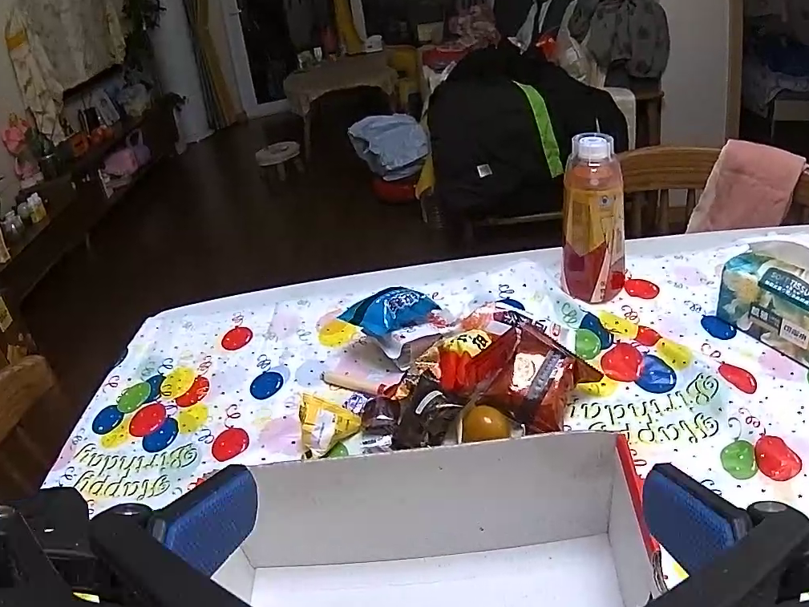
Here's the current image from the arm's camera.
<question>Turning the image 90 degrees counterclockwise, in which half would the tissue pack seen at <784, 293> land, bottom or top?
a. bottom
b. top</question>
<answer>b</answer>
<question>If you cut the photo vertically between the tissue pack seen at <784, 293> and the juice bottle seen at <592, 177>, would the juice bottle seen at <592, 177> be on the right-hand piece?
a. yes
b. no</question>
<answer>b</answer>
